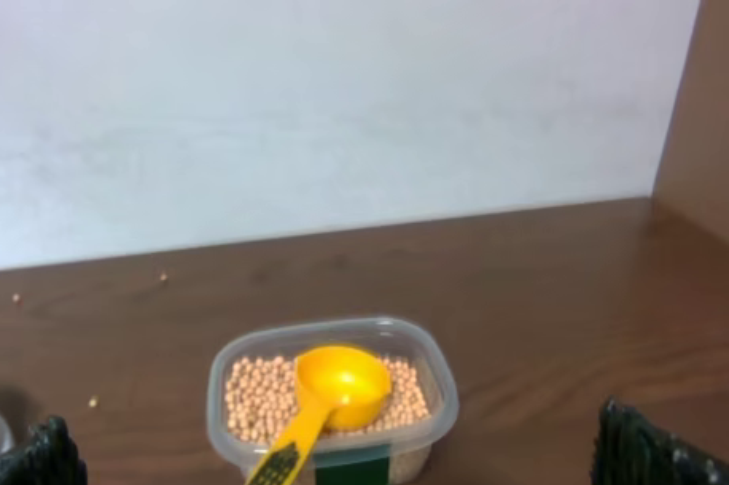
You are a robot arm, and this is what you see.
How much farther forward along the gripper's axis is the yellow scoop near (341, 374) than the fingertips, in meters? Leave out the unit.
0.228
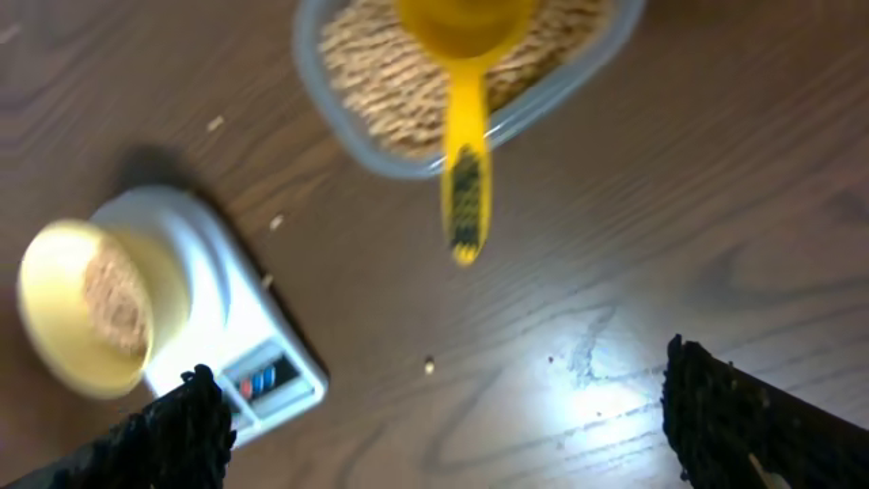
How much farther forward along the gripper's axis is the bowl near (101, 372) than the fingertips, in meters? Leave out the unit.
0.177
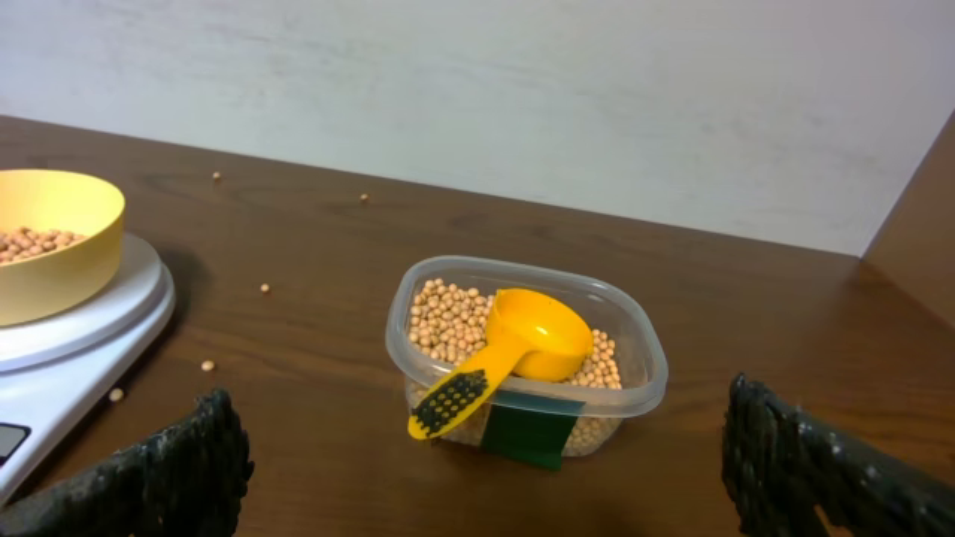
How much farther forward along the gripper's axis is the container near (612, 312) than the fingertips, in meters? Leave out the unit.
0.213
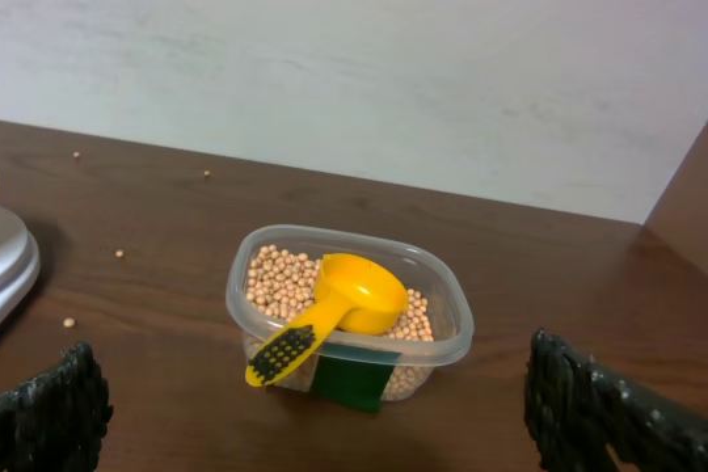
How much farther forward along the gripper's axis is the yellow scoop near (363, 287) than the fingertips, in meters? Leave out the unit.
0.186
